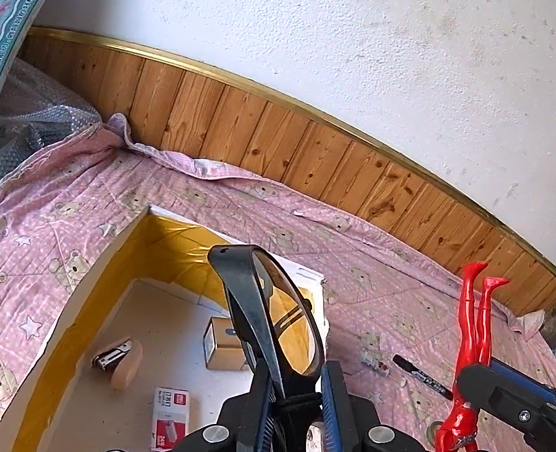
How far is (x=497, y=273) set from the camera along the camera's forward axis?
758 mm

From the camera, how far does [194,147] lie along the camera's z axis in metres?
0.682

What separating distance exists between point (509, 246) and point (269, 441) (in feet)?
2.847

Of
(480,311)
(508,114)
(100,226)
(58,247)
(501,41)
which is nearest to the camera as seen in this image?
(480,311)

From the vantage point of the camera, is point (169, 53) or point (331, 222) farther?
point (331, 222)

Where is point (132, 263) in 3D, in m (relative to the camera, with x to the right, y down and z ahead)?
(-0.171, 0.038, 0.369)

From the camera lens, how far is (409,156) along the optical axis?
657 mm

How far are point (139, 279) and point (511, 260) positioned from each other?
85.7cm

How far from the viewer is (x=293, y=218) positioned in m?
0.695

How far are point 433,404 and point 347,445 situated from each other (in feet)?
1.609

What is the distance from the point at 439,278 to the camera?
756 mm

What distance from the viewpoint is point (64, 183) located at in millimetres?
492

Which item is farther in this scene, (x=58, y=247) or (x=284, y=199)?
(x=284, y=199)

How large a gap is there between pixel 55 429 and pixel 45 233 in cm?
25.8

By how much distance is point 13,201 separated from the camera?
41.5cm

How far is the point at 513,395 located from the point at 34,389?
11.66 inches

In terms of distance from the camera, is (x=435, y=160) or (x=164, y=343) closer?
(x=164, y=343)

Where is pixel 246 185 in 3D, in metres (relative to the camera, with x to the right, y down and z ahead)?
(-0.065, -0.085, 0.691)

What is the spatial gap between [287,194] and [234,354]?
16.42 inches

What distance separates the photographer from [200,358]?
0.361 meters

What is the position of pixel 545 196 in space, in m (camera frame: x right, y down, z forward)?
(0.650, -0.106, 0.641)

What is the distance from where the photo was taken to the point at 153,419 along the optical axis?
0.866ft

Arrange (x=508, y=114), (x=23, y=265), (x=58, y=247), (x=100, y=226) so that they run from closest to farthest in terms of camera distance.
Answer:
(x=23, y=265) → (x=58, y=247) → (x=100, y=226) → (x=508, y=114)
